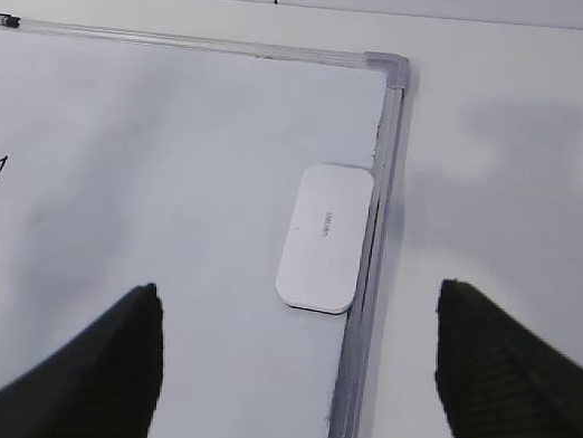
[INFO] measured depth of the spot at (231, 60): 58 cm
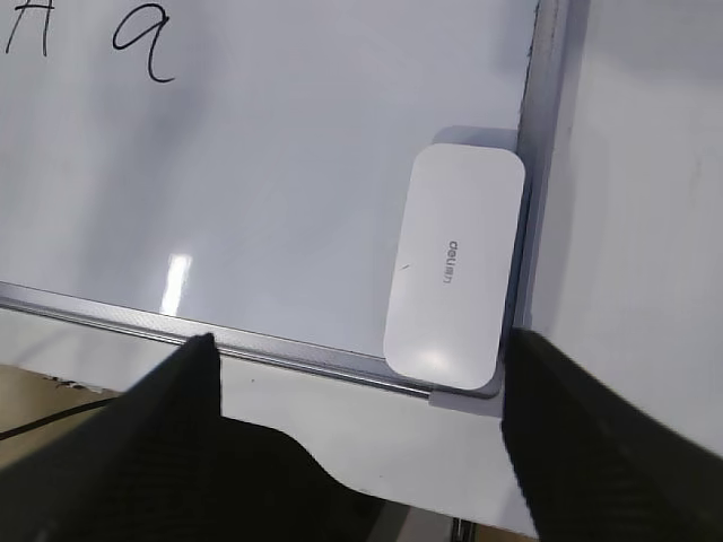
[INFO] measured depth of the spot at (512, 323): 31 cm
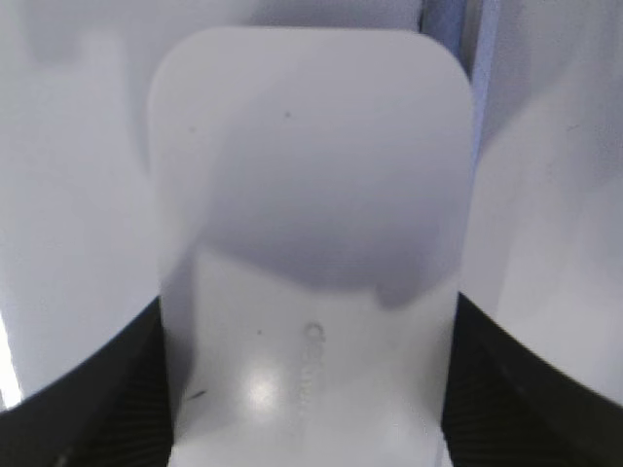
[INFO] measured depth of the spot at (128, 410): 8 cm
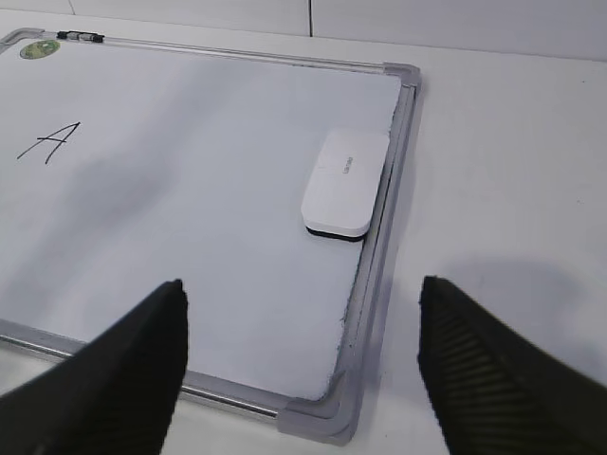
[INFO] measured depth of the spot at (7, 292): 39 cm
